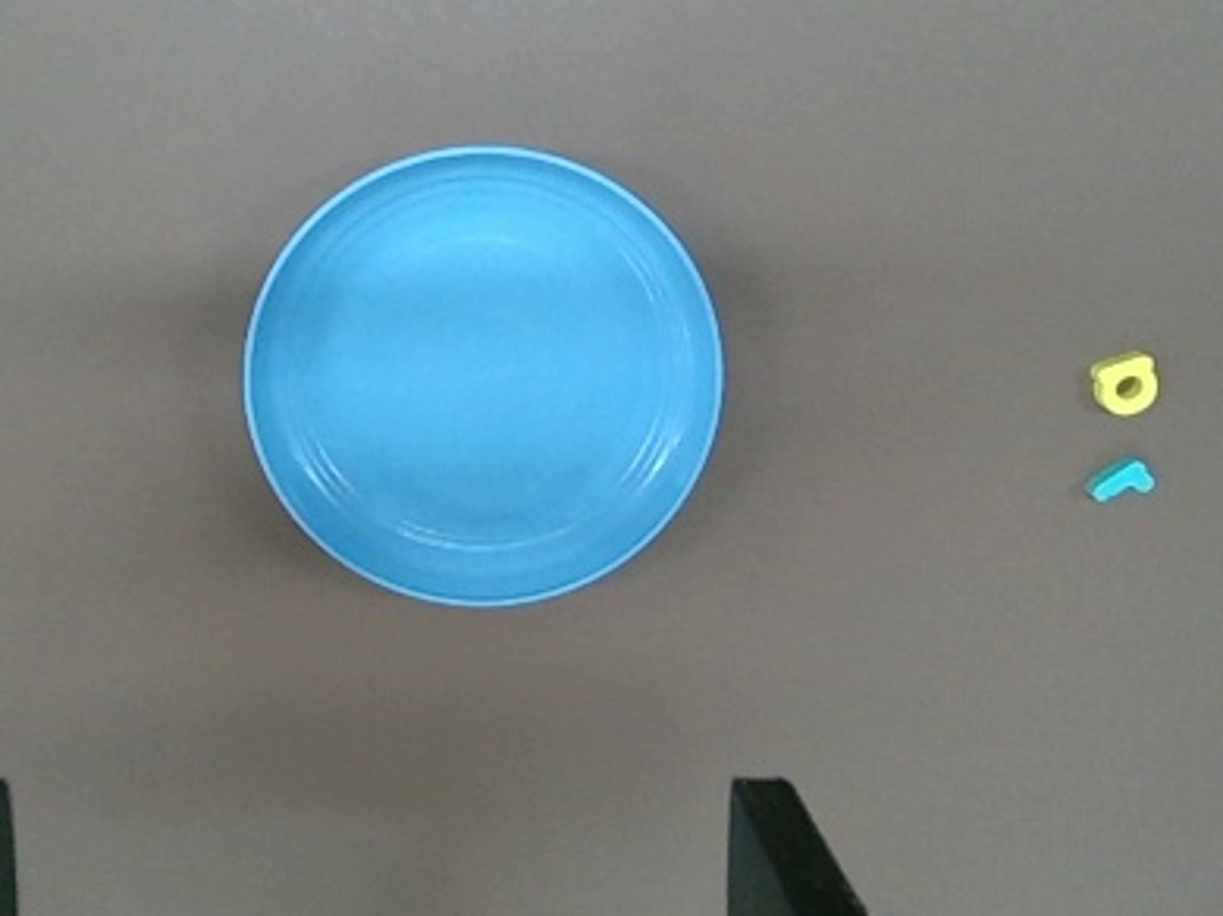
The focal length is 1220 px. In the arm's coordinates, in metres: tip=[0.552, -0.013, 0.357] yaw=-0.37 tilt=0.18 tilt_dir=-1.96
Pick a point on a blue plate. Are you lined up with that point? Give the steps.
Blue plate: at (487, 334)
Where the gripper would land: (428, 263)
Offset right in the image ≈ 0.024 m
Offset up in the image ≈ -0.031 m
Image right, in the arm's axes = (cos(yaw), sin(yaw)) = (cos(-0.37), sin(-0.37)) = (0.932, -0.362)
Image up, in the arm's axes = (-sin(yaw), cos(yaw)) = (0.362, 0.932)
Move = offset right × image right + offset up × image up = 0.024 × (0.932, -0.362) + (-0.031) × (0.362, 0.932) = (0.011, -0.038) m
Goal = tip + move = (0.552, -0.013) + (0.011, -0.038) = (0.563, -0.051) m
Length of the move = √(0.011² + (-0.038)²) = 0.040 m
Lined up (within 0.02 m)? 0.040 ≥ 0.02, so no
